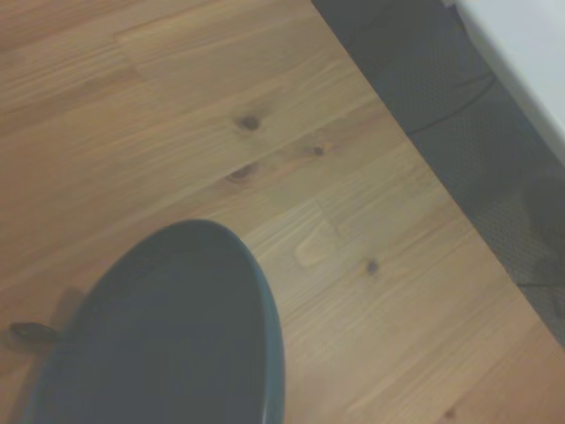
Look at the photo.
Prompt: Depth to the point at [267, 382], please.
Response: About 6.9 in.

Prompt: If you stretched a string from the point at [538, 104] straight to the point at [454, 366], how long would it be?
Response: Straight line: 11.3 in.

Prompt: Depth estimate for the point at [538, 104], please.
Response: 21.3 in.

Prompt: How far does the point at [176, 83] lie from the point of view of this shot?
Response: Maybe 16.2 in.

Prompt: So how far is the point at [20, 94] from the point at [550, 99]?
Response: Roughly 18.8 in.

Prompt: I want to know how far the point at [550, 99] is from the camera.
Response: Its depth is about 21.5 in.

